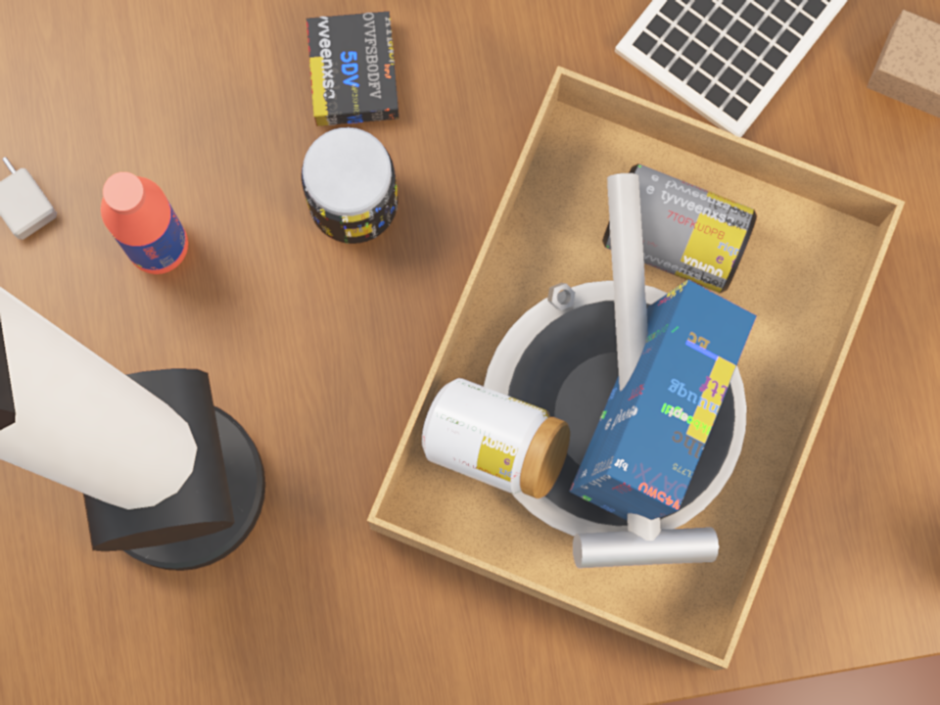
The picture puts the box at (x=352, y=69) at a depth of 1.6 meters.
Judging by eye, the jar at (x=495, y=439) is 1.5 meters from the camera.
The camera is separated from point (x=881, y=446) by 1.6 meters.
The distance between the lens and point (x=413, y=680) is 1.6 meters.
The jar at (x=495, y=439) and the box at (x=352, y=69) sit about 0.4 meters from each other.
